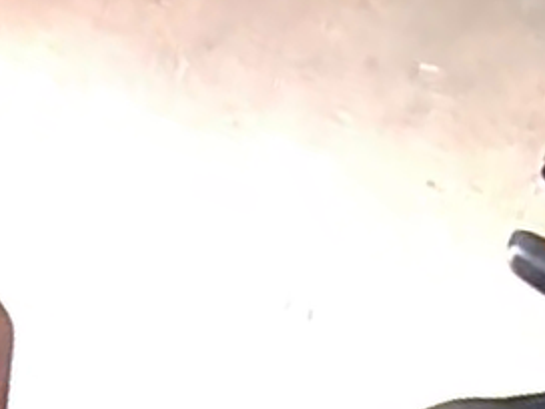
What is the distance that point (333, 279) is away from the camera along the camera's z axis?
3.820 ft

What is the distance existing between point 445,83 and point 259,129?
18.2 cm

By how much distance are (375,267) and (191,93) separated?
29.8cm

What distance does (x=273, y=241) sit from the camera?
1.23 meters

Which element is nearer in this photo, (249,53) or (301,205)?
(301,205)

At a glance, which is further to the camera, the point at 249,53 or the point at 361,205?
the point at 249,53

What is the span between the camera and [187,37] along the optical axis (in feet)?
4.56

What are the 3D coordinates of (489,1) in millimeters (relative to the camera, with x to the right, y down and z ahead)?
(217, -204, 1355)

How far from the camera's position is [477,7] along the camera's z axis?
4.424ft

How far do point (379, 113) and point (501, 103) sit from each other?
115mm

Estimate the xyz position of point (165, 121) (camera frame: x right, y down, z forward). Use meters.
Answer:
(-0.101, -0.080, 1.332)

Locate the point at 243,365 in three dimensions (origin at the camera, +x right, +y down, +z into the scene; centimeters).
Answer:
(-2.4, 14.1, 121.4)

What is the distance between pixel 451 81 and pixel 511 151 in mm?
111

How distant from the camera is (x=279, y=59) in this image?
1344mm

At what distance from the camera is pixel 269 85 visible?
1321 millimetres

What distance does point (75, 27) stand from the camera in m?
1.40

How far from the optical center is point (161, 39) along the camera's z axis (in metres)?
1.39

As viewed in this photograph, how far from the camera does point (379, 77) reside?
1.31 m

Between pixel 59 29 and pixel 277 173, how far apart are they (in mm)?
315

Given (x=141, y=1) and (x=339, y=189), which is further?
(x=141, y=1)

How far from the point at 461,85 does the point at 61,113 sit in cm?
39.7
